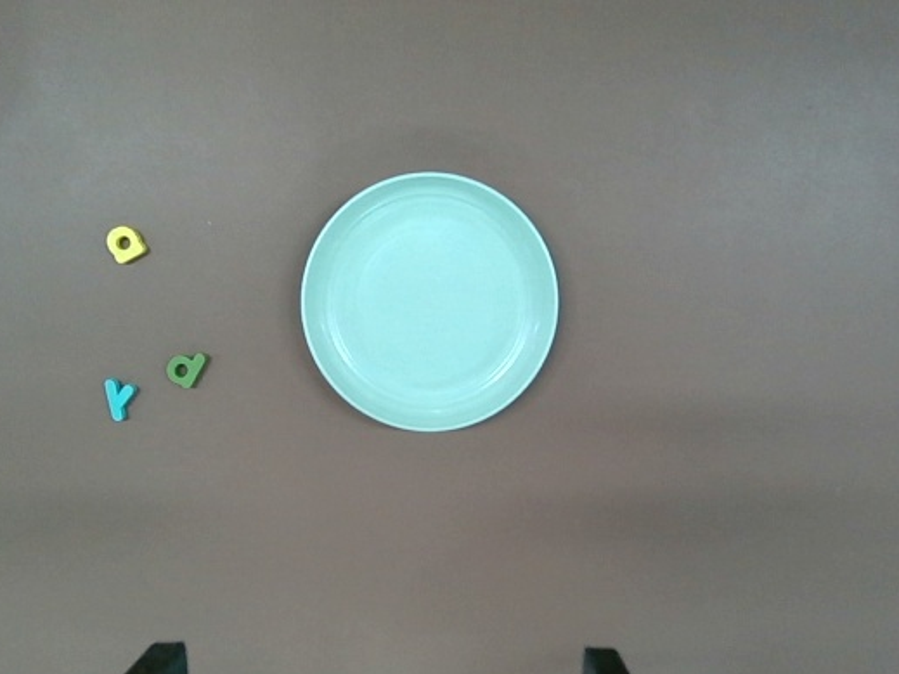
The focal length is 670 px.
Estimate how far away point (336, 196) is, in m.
0.521
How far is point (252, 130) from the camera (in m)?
0.508
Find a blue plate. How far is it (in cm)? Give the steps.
Position in the image: (428, 293)
Edge pixels: (429, 174), (429, 430)
Apparent span = 430 − 174 = 256 px
True span ≈ 19.8 cm
Distance from the camera = focal length × true span / apparent span = 670 × 19.8 / 256 = 51.8 cm
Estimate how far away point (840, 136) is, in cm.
51.7
